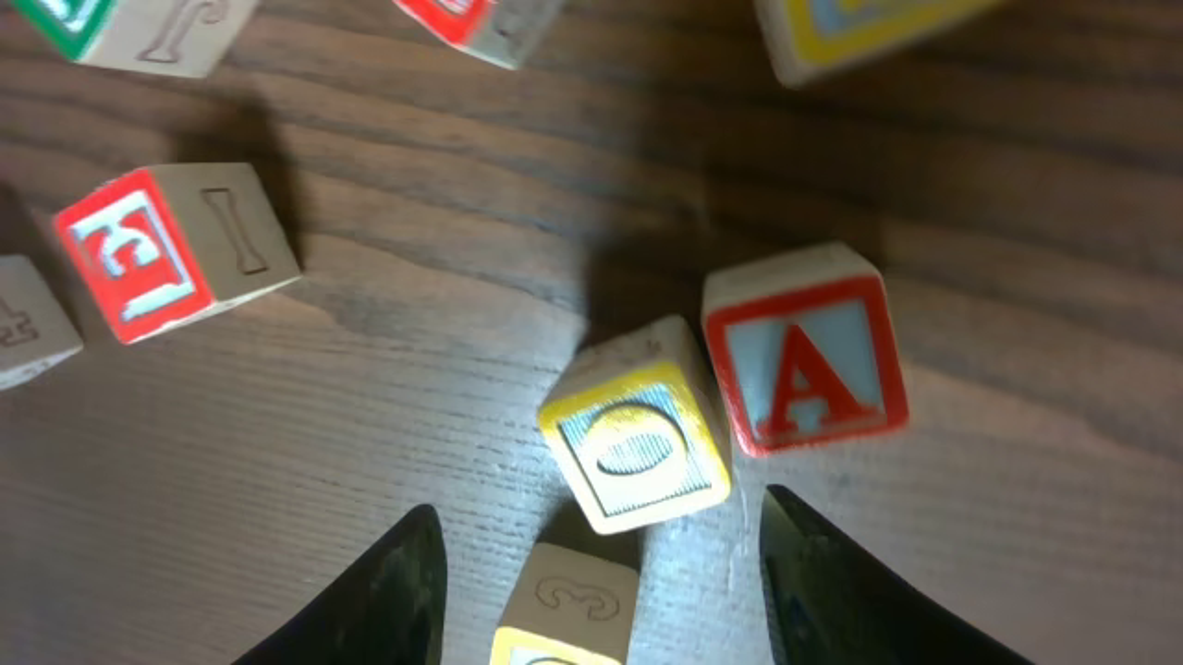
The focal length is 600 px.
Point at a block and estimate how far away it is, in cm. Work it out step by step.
Position in the image: (174, 241)
Edge pixels: (142, 168), (206, 317)
Size in pixels = sqrt((206 - 142)**2 + (317 - 168)**2) = 162 px
Real size ~ 3.1 cm
Distance from the camera = focal length * real size / size in pixels = 600 * 3.1 / 162 = 11.5 cm
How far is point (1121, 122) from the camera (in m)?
0.108
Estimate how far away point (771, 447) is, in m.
0.106
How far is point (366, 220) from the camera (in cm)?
14.3
